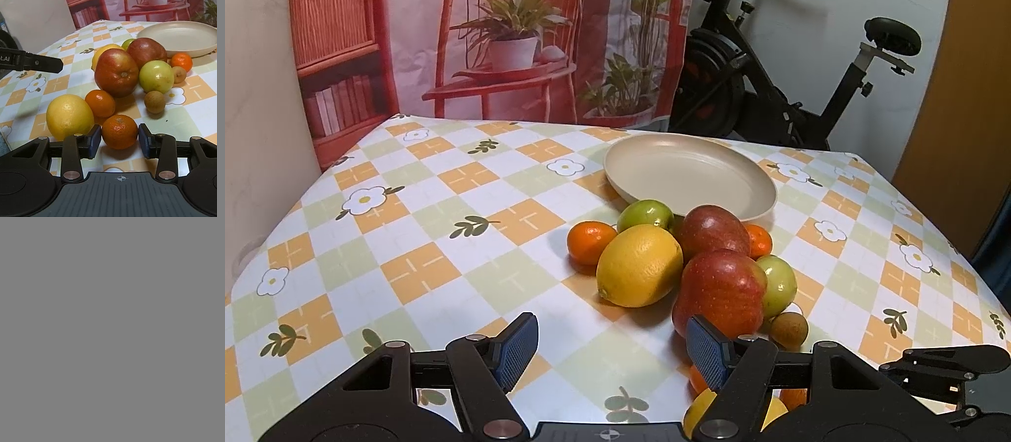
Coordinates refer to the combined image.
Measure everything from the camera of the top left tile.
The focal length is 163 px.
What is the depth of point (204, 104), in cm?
18.9
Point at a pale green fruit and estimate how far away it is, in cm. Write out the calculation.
Position in the image: (156, 77)
Edges: (138, 77), (174, 77)
Size in pixels = 174 - 138 = 36 px
True size ≈ 4.6 cm
Depth = focal length * true size / size in pixels = 163 * 4.6 / 36 = 20.8 cm
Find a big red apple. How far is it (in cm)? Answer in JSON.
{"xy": [117, 72], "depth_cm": 19.6}
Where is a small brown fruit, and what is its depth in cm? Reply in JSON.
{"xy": [154, 102], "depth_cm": 18.6}
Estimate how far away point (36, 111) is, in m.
0.258
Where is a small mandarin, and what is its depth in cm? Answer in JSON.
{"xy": [119, 131], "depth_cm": 12.9}
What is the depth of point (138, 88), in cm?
24.6
